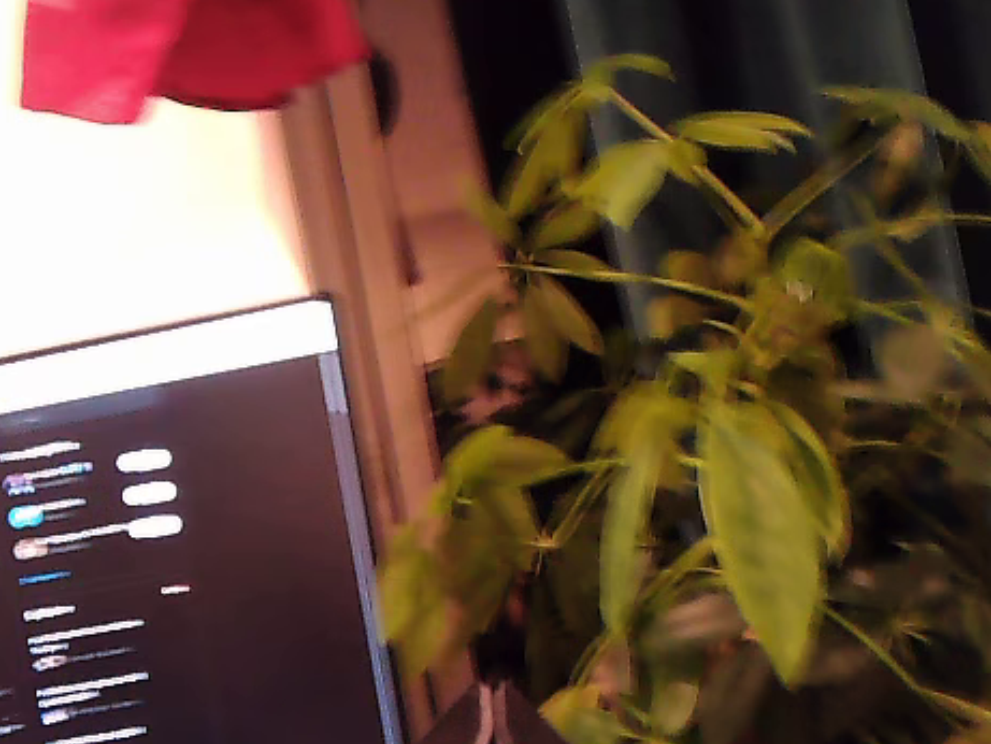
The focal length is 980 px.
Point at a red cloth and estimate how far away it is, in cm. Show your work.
Location: (185, 37)
Opposite edges: (22, 54), (362, 54)
Span in the image = 362 - 22 = 340 px
Real span: about 18.9 cm
Depth = focal length * real span / span in the image = 980 * 18.9 / 340 = 54.5 cm
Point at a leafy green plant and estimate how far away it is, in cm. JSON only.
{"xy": [742, 504], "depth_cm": 40.5}
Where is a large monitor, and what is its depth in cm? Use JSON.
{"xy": [78, 633], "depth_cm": 53.6}
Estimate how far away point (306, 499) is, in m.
0.523
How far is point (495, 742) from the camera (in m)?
0.112
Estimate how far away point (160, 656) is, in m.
0.531
